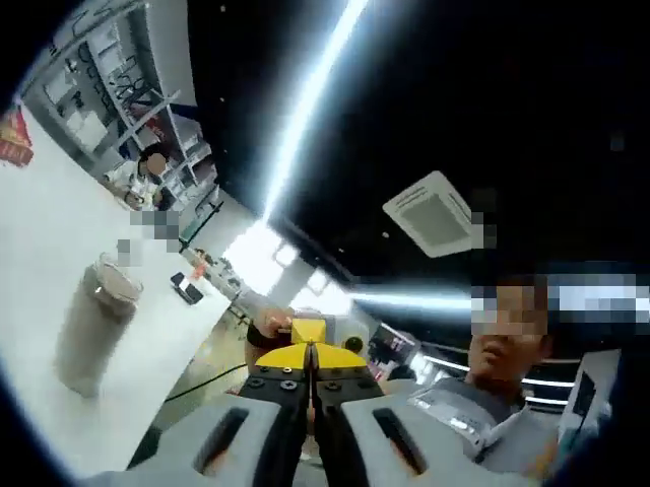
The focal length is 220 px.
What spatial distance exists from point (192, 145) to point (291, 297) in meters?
3.985

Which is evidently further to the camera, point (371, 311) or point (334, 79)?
point (371, 311)

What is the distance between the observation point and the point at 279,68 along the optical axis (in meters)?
1.647

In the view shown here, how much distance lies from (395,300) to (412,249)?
182.6 cm

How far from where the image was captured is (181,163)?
9.637ft

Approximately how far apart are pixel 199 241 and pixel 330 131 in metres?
4.023

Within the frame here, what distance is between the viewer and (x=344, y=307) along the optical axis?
5480 mm

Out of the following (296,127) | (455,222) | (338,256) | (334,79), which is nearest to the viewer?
(334,79)

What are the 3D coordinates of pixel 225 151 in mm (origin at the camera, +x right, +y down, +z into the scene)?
(-1859, -1887, 3733)

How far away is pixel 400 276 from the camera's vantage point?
12.070 ft

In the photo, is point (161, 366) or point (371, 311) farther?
point (371, 311)

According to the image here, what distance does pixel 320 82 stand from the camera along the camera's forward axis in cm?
147.9

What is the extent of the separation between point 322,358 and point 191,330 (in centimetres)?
65.8

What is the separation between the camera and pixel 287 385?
68mm

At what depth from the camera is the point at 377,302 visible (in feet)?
16.562

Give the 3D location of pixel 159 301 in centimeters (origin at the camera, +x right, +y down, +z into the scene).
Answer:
(-50.4, 17.9, 52.8)

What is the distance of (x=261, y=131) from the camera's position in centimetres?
272.6
